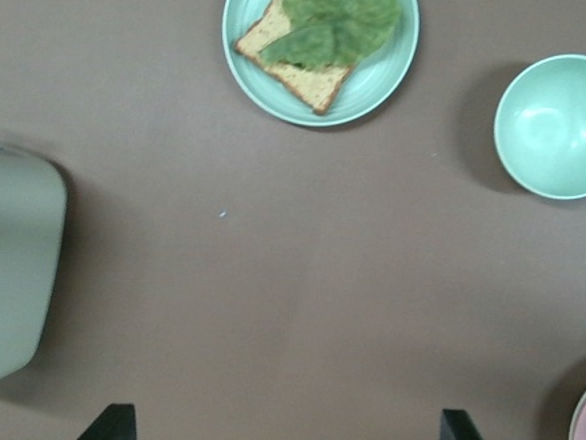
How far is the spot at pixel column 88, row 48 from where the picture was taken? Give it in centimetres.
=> 58.0
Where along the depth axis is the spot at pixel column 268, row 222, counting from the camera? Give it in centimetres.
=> 56.4
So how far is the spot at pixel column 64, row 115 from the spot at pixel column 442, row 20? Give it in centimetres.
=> 42.0
